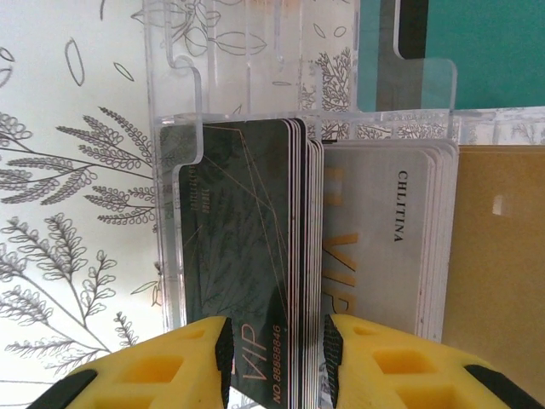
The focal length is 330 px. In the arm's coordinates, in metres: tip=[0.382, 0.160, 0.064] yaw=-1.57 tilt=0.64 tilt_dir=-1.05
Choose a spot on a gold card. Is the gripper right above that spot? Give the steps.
Gold card: at (498, 255)
Spot straight below the gripper: (279, 331)
Offset right in the image ≈ 0.045 m
Offset up in the image ≈ 0.022 m
Image right, in the arm's axes = (cos(yaw), sin(yaw)) = (cos(-1.57), sin(-1.57)) = (0.001, -1.000)
Image up, in the arm's axes = (-sin(yaw), cos(yaw)) = (1.000, 0.001)
Move = offset right · image right + offset up · image up = 0.045 · (0.001, -1.000) + 0.022 · (1.000, 0.001) = (0.022, -0.045) m
Goal = tip + move = (0.382, 0.160) + (0.022, -0.045) = (0.404, 0.115) m
Length of the move = √(0.022² + (-0.045)²) = 0.050 m
Lined up (within 0.02 m)? 0.050 ≥ 0.02, so no
